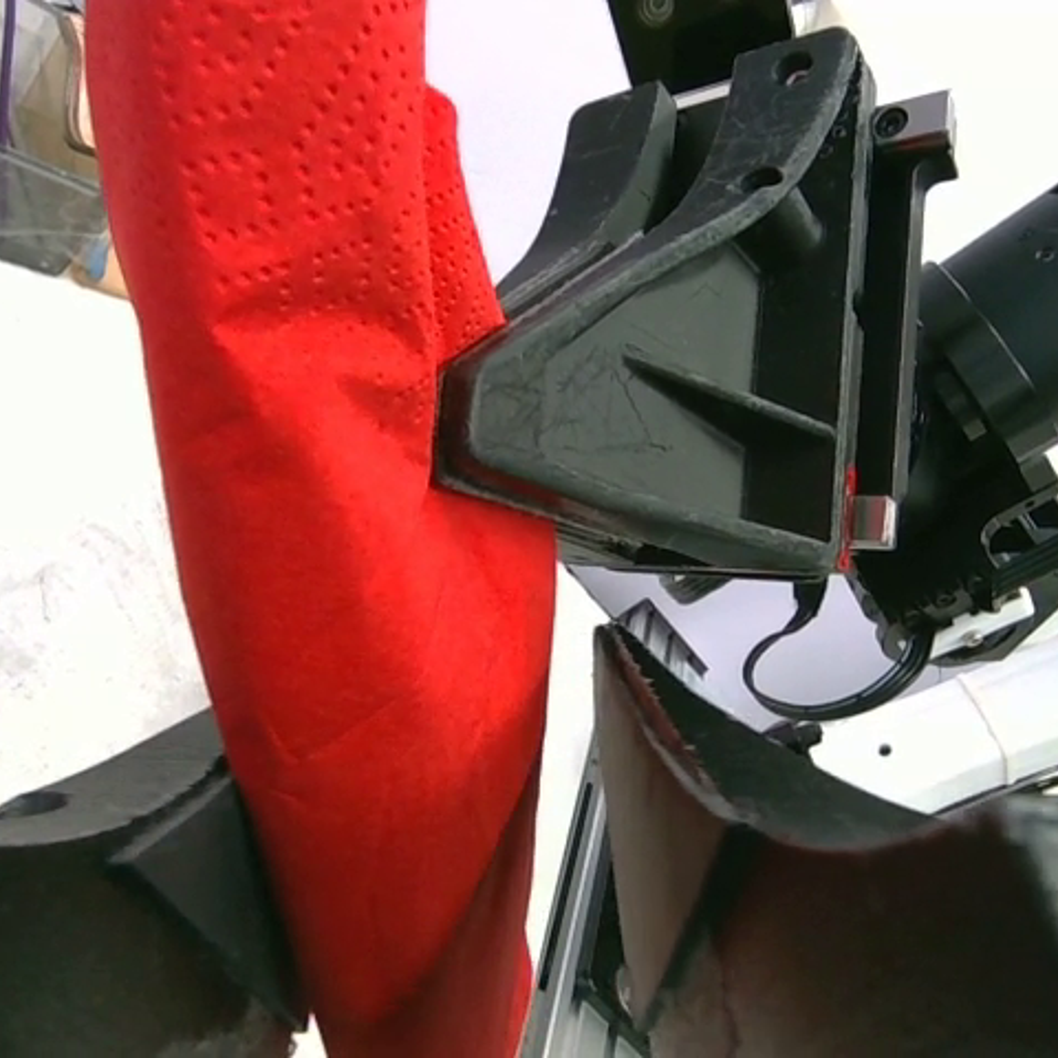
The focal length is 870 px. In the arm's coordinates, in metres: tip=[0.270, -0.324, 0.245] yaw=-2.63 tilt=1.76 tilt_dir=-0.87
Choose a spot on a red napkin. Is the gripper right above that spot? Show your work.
Red napkin: at (300, 254)
Going straight down, the gripper lands at: (480, 638)
Gap right in the image: about -0.064 m
Gap up in the image: about -0.041 m (measured in the arm's xy plane; from this camera angle, the point appears above the landing spot)
Image right, in the arm's axes = (cos(yaw), sin(yaw)) = (cos(-2.63), sin(-2.63)) = (-0.872, -0.490)
Image up, in the arm's axes = (-sin(yaw), cos(yaw)) = (0.490, -0.872)
Move = gap right * image right + gap up * image up = -0.064 * (-0.872, -0.490) + (-0.041) * (0.490, -0.872) = (0.036, 0.067) m
New position = tip + move = (0.270, -0.324) + (0.036, 0.067) = (0.306, -0.257) m
Length of the move = sqrt(0.036^2 + 0.067^2) = 0.076 m
Lined up (within 0.02 m)? 0.076 >= 0.02, so no
